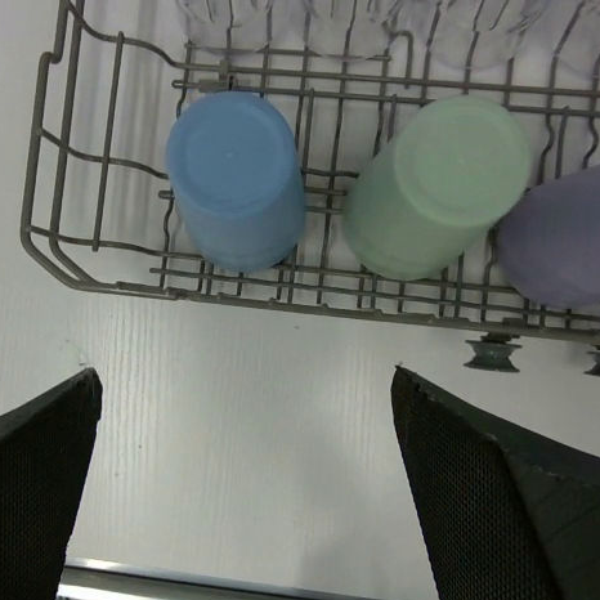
the lavender cup near (587,232) camera depth (mm): 245
width of the blue cup near (233,174) in scene (mm): 61
the green cup near (439,180) depth from viewpoint (mm): 222
